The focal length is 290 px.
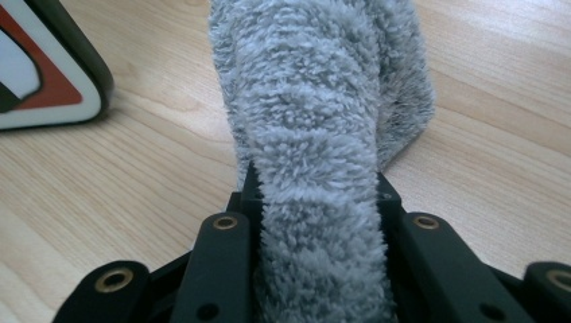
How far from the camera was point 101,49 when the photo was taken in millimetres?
175

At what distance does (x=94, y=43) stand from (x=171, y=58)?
2.18 inches

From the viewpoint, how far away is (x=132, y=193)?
5.60 inches

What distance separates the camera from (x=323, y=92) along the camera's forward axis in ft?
0.232

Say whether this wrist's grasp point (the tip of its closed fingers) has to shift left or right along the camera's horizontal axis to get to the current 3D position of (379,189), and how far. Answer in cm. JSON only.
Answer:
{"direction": "right", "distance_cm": 1.8}

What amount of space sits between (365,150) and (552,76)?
4.65 inches

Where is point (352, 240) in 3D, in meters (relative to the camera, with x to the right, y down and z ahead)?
(0.016, 0.018, 0.069)

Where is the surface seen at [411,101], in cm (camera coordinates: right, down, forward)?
(4.3, -2.0, 9.7)

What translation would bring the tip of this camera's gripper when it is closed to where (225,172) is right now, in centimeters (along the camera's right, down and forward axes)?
(-3.7, -0.3, 2.6)

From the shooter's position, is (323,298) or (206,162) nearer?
(323,298)

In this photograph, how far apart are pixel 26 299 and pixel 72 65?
0.109 m

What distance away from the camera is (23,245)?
14.2 cm

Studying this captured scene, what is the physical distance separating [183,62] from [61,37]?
0.185ft

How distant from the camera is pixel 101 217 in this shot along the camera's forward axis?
14.1 centimetres

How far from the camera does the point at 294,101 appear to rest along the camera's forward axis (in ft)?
0.231

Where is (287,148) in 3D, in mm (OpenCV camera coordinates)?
(1, -3, 71)

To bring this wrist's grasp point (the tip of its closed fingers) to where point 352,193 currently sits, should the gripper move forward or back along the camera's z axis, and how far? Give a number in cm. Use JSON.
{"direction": "back", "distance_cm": 4.1}

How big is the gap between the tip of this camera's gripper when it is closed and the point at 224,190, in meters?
0.044

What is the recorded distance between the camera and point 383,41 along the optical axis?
81mm

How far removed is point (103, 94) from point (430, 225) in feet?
0.498

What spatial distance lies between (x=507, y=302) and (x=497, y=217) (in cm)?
8.1

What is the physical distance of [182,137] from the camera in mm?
147

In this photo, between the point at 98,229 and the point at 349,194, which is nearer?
the point at 349,194

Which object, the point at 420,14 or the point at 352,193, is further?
the point at 420,14

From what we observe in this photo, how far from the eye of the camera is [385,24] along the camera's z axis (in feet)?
0.259
